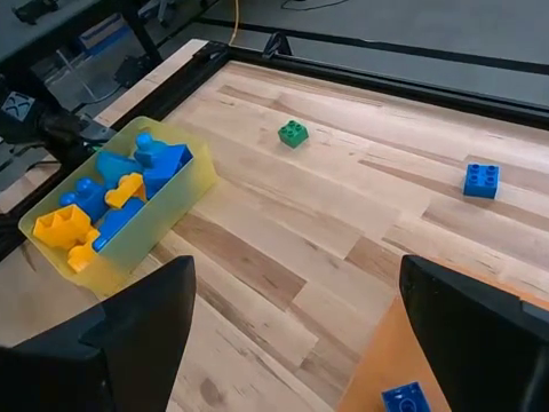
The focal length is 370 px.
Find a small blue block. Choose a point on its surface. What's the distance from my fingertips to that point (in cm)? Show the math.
Where the fingertips would meet: at (302, 271), depth ≈ 10.9 cm
Small blue block: at (482, 173), depth ≈ 42.0 cm
Forward = object depth - fingertip depth = 42.0 - 10.9 = 31.1 cm
Right of the fingertips ≈ 23.5 cm
Down from the fingertips ≈ -5.8 cm
Distance = √(forward² + right² + down²) = √(31.1² + 23.5² + (-5.8)²) = 39.4 cm
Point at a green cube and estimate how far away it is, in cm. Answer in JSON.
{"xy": [294, 132], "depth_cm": 55.9}
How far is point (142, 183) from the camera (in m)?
0.568
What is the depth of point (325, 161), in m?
0.528
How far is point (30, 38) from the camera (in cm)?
85.5
